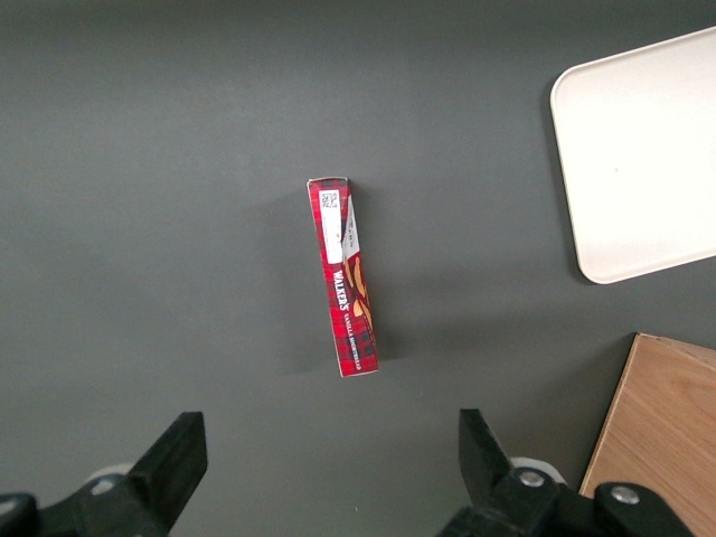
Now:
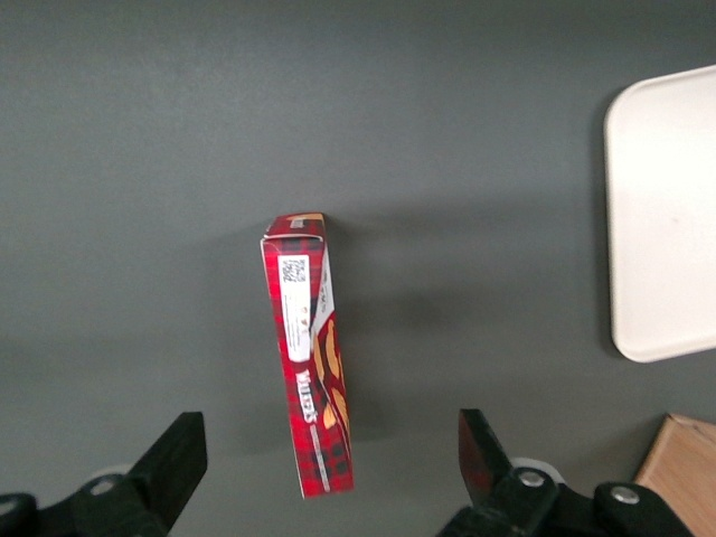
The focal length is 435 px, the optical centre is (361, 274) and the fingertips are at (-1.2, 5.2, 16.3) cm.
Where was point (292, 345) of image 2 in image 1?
[330, 252]
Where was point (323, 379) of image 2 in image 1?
[352, 286]
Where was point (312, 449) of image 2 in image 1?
[346, 333]
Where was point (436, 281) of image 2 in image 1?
[436, 227]
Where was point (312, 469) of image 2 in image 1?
[347, 351]
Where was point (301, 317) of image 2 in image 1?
[335, 231]
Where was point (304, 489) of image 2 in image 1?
[342, 369]
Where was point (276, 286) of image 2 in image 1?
[318, 212]
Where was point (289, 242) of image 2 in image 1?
[325, 181]
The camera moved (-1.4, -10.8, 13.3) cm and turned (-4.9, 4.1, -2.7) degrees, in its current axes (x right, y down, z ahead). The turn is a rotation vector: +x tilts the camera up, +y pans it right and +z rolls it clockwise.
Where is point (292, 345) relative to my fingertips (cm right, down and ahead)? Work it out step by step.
Same point in image 1: (330, 252)
Lens distortion: small
Without the rotation = (330, 252) rotated by (4.9, -4.1, 2.7) degrees = (300, 212)
Parallax in y = 212 - 345 = -133 px
Pixels from centre = 212 - 274 = -62 px
Depth = (focal length * move down - pixels from centre * move ahead) / parallax = (435 * (-10.8) - (-62) * 13.3) / (-133) = (-4698 - (-824.6)) / (-133) = -3873.4 / (-133) = 29.1 cm
Right of the camera = (x - centre x) * depth / focal length = (292 - 361) * 29.1 / 435 = -4.6 cm
Down from the camera = (y - centre y) * depth / focal length = (345 - 274) * 29.1 / 435 = 4.7 cm
From the fingertips = (right, down, depth) - fingertips = (-4.6, 4.7, 29.1) - (-1.2, 5.2, 16.3) = (-3.4, -0.5, 12.8) cm
Between the fingers? no
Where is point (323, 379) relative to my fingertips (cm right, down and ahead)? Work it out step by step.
Same point in image 1: (352, 286)
Lens distortion: small
Without the rotation = (352, 286) rotated by (4.9, -4.1, 2.7) degrees = (321, 248)
Parallax in y = 248 - 379 = -131 px
Pixels from centre = 248 - 274 = -26 px
Depth = (focal length * move down - pixels from centre * move ahead) / parallax = (435 * (-10.8) - (-26) * 13.3) / (-131) = (-4698 - (-345.8)) / (-131) = -4352.2 / (-131) = 33.2 cm
Right of the camera = (x - centre x) * depth / focal length = (323 - 361) * 33.2 / 435 = -2.9 cm
Down from the camera = (y - centre y) * depth / focal length = (379 - 274) * 33.2 / 435 = 8.0 cm
From the fingertips = (right, down, depth) - fingertips = (-2.9, 8.0, 33.2) - (-1.2, 5.2, 16.3) = (-1.7, 2.8, 16.9) cm
Between the fingers? no
